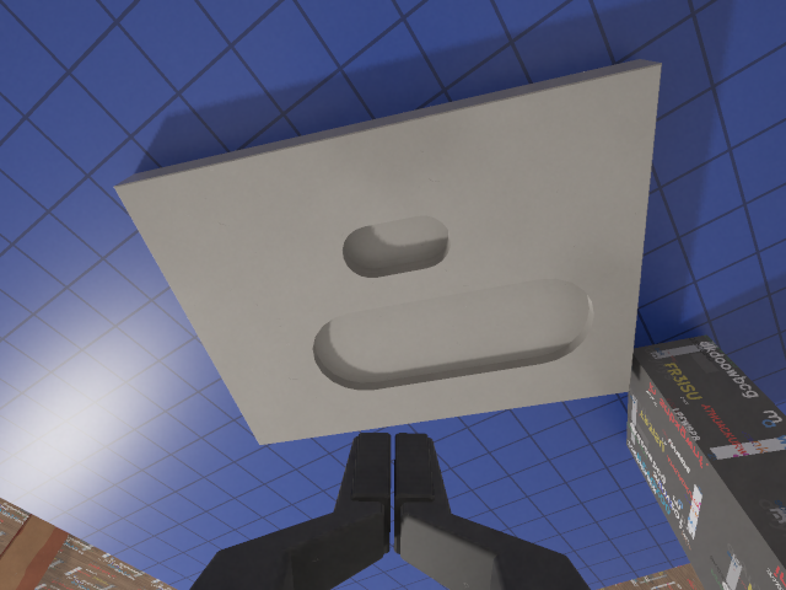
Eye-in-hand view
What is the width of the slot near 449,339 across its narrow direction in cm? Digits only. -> 5
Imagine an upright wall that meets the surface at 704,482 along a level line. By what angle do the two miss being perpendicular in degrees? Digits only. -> 90
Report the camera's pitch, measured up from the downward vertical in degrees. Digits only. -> 32
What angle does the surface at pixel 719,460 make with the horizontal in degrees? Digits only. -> 90
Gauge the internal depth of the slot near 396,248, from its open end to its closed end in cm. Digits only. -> 1
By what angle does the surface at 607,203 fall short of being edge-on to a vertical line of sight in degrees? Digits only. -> 90
